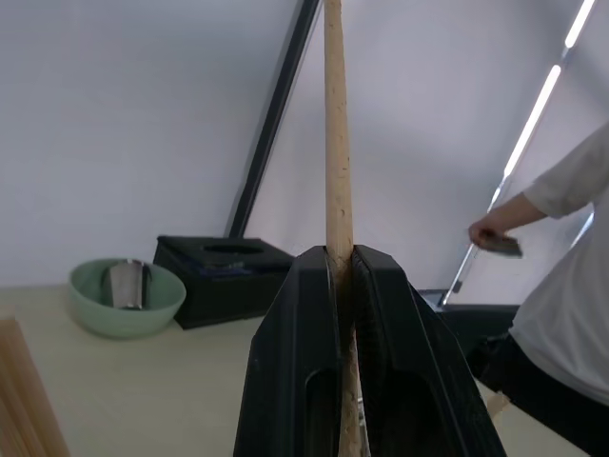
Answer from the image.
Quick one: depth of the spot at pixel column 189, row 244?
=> 561 millimetres
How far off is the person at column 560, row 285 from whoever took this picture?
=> 856 millimetres
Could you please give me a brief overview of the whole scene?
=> A black two-jawed gripper is holding a long, thin, light-coloured stick upright above a pale tabletop. Behind it are a green bowl with a metallic item inside and a black box, set against a plain light wall. On the right, a person in a light top and dark bottoms is partly in view, holding something in an outstretched hand.
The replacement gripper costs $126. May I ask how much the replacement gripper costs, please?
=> $126
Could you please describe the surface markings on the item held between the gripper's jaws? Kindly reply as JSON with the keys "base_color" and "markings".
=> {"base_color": "light tan", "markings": "small dark specks"}
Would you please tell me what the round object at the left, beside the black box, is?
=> It is a pale green bowl.
